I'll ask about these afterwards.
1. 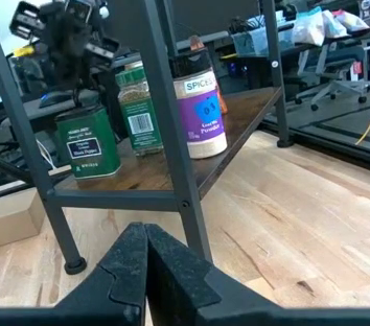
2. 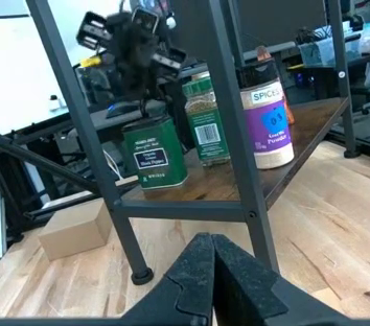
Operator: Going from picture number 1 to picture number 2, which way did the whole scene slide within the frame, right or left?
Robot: Right.
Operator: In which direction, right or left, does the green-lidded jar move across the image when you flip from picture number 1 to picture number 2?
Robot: Right.
